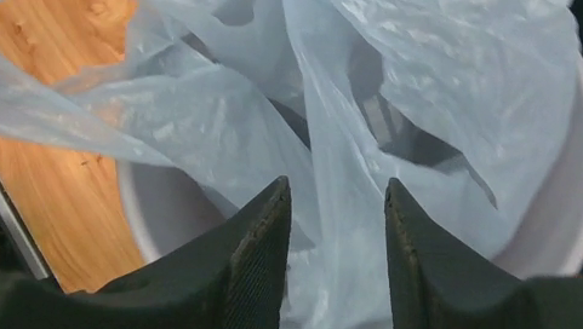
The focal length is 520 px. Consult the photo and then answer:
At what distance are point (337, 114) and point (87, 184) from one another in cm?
37.7

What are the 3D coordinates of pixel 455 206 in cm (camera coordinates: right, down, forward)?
(7.6, 1.9, 23.7)

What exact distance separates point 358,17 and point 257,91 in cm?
7.4

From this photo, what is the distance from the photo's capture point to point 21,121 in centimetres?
22.0

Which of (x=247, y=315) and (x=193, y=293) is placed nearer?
(x=193, y=293)

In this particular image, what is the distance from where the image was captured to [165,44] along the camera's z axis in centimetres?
24.8

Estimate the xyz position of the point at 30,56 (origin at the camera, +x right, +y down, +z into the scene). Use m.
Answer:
(-0.270, -0.115, 0.573)

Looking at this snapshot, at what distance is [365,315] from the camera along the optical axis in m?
0.244

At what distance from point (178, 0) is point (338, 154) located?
0.313 feet

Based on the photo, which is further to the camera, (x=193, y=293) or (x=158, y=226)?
(x=158, y=226)

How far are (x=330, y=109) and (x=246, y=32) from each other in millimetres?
58

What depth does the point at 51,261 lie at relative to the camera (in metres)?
0.524

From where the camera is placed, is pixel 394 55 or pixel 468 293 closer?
pixel 468 293

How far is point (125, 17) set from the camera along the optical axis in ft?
1.896

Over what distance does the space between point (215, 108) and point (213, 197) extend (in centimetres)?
4.4

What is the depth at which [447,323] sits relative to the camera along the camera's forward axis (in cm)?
4.6

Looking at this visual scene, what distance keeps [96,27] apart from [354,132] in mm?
439

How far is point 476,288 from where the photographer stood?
0.073 meters

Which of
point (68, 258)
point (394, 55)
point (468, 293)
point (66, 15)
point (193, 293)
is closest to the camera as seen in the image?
point (468, 293)

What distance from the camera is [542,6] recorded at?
0.207 meters

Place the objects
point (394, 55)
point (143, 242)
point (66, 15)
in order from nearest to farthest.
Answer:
point (394, 55), point (143, 242), point (66, 15)

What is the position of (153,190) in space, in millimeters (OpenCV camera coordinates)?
(-66, 12, 267)

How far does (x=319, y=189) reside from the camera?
0.242m
